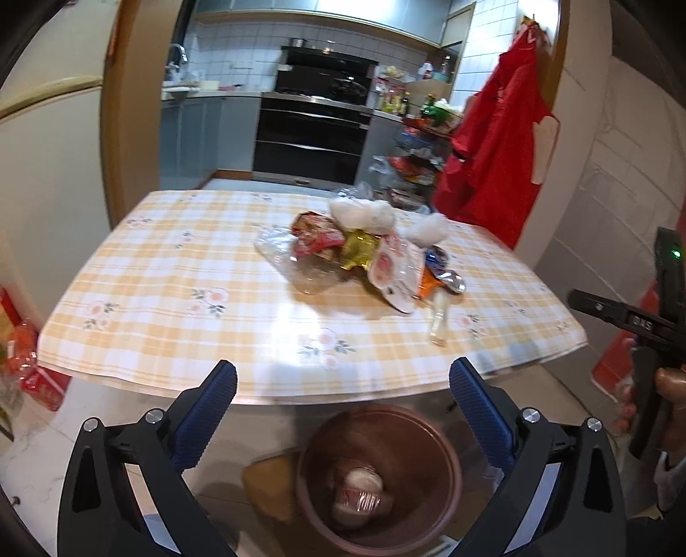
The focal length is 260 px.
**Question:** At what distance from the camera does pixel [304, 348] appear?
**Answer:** Approx. 0.337 meters

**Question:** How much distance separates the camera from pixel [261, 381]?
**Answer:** Approx. 0.285 meters

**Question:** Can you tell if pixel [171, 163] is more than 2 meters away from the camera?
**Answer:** No

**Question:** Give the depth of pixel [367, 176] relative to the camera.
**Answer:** Approx. 2.155 meters

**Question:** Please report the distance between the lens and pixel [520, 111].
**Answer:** Approx. 0.630 meters

